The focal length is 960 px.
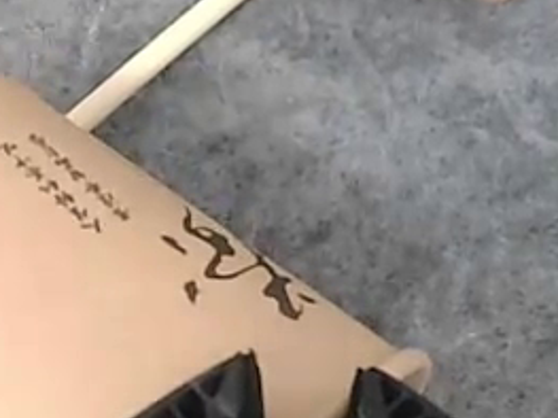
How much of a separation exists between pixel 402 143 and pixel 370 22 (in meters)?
0.02

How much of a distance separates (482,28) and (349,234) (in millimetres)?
46

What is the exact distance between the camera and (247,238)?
180mm

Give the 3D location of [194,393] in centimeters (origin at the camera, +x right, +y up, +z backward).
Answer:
(-1.0, -2.2, -11.6)

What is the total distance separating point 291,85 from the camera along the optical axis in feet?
0.60

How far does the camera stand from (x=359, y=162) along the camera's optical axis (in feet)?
0.59

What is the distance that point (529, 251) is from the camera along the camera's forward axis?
172 mm

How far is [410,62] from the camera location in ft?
0.59

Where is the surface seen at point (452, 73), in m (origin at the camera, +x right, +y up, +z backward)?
(0.032, 0.025, -0.180)

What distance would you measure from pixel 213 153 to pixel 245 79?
0.02 meters

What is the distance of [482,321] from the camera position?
17.0 centimetres

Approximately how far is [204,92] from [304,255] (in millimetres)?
37

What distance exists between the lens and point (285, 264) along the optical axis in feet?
0.58

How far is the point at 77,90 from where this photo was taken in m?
0.19

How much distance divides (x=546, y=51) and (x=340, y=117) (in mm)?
40

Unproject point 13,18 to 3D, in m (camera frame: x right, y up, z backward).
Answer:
(-0.052, 0.038, -0.193)

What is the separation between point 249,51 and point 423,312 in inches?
2.36

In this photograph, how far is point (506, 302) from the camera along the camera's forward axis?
6.72 inches
